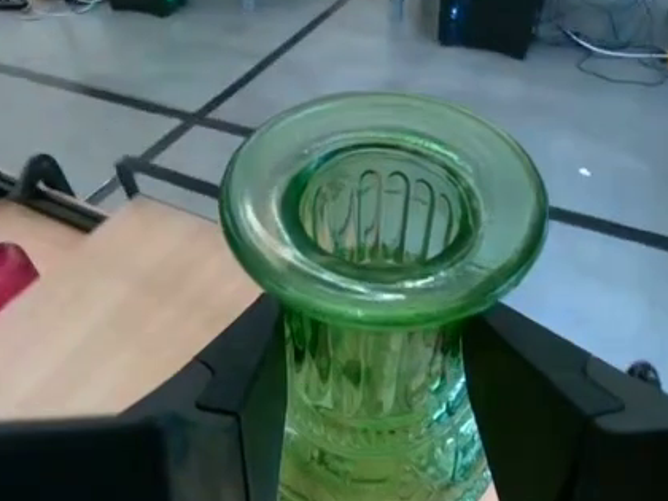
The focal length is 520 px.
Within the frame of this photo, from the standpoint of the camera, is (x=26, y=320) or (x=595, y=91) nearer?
(x=26, y=320)

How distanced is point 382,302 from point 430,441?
0.044 m

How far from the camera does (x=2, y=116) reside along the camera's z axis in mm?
2445

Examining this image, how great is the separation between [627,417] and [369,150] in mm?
55

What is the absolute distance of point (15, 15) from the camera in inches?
133.88

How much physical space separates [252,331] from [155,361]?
20.8 cm

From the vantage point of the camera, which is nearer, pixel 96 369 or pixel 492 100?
pixel 96 369

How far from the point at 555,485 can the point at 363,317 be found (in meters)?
0.034

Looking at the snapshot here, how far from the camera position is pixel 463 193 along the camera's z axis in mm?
87

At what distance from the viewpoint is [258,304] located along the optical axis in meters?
0.098

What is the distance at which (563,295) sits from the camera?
4.996ft

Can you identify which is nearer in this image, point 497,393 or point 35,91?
point 497,393

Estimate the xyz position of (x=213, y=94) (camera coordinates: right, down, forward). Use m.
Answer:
(-0.591, -0.766, 2.482)

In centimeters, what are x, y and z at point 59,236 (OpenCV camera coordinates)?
(-29.9, -1.6, 54.9)

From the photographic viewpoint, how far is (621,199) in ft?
5.905

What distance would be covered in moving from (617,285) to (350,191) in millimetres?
1668

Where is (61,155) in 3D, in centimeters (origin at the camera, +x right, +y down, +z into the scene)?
(-119.3, -41.8, 218.9)

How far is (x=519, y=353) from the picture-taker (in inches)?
3.11

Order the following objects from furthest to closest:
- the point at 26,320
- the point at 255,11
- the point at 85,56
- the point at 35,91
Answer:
the point at 255,11
the point at 85,56
the point at 35,91
the point at 26,320

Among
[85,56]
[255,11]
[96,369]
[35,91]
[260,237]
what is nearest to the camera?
[260,237]

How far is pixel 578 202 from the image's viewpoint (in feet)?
5.900

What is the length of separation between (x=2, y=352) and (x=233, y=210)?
0.265 metres

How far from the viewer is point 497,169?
0.087 metres
